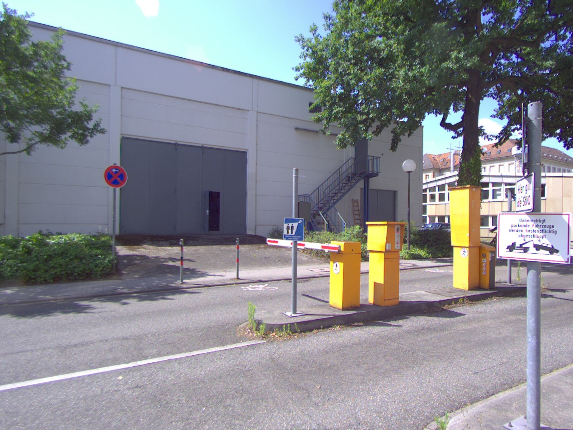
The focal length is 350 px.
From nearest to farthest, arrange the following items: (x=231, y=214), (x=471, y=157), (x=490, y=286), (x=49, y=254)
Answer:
(x=490, y=286) → (x=49, y=254) → (x=471, y=157) → (x=231, y=214)

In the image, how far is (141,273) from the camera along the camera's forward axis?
31.3 feet

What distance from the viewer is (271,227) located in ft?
60.6

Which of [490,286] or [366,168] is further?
[366,168]

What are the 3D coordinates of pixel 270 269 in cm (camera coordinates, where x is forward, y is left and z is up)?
(1021, 46, -152)

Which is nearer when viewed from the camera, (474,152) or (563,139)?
(474,152)

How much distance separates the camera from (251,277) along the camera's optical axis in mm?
9163

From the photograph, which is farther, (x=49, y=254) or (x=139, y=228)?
(x=139, y=228)

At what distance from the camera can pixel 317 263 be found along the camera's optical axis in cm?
1143

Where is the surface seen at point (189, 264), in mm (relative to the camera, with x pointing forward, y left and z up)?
(10713, 2890, -1425)

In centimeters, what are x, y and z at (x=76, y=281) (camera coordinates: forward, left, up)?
(846, 488, -148)

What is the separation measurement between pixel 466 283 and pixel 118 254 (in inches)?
394

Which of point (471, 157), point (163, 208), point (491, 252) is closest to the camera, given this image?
point (491, 252)

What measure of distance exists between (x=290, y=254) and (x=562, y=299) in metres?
8.12

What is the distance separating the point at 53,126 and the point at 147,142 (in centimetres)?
575

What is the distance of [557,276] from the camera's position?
888 cm

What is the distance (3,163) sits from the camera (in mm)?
13807

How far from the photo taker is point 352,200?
70.1ft

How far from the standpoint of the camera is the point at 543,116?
2.10 m

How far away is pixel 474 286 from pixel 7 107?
37.6 feet

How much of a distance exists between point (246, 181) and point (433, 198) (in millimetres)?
28346

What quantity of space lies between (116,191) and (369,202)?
14338 millimetres

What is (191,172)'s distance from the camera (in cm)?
1713
